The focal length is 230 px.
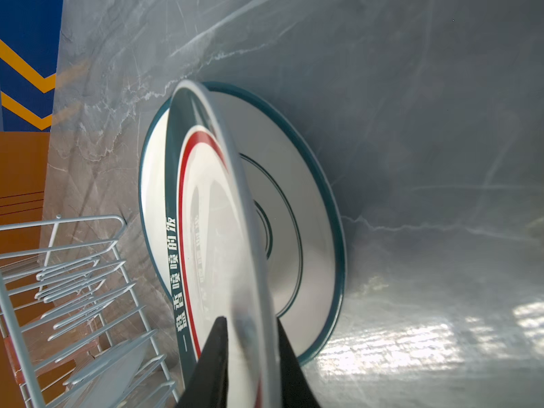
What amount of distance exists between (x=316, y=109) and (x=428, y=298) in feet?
0.32

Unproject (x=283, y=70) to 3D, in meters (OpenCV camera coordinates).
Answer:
(0.005, -0.066, 0.121)

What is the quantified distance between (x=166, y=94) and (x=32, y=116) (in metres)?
0.38

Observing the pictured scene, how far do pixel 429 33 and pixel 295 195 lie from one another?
0.260 feet

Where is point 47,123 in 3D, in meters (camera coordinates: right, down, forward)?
(-0.413, -0.137, 0.377)

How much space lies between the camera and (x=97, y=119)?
0.825ft

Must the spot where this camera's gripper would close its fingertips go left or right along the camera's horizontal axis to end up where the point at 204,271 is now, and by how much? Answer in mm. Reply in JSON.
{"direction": "left", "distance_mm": 33}

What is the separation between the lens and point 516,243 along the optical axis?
0.296 feet

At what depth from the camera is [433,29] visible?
0.09 m

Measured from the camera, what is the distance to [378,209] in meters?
0.11

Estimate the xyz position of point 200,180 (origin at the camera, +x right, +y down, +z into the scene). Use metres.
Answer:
(-0.041, -0.013, 0.125)

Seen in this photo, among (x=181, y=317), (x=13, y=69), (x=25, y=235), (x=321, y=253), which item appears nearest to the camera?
(x=321, y=253)

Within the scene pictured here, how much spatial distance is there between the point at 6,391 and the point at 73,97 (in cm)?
83.8

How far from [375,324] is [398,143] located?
0.278 ft

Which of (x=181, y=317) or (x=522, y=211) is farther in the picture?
(x=181, y=317)

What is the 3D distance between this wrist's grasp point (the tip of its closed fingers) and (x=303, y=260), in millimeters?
47

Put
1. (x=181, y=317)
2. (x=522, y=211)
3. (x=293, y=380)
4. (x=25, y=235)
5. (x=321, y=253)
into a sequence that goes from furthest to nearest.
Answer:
(x=25, y=235) → (x=181, y=317) → (x=321, y=253) → (x=522, y=211) → (x=293, y=380)

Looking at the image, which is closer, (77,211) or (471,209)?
(471,209)

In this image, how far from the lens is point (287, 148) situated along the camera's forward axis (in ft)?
0.38

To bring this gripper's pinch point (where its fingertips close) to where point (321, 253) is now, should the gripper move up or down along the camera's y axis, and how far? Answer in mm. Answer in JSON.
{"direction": "up", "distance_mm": 25}

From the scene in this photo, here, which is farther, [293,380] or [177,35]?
[177,35]

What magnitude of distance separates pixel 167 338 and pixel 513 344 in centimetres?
28.7

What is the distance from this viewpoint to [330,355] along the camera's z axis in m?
0.14

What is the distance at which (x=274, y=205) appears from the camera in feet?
0.44

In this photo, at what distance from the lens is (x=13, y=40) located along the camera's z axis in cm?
26.1

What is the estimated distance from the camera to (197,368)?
0.07m

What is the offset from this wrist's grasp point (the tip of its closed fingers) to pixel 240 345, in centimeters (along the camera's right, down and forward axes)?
(-0.3, 0.5, -0.4)
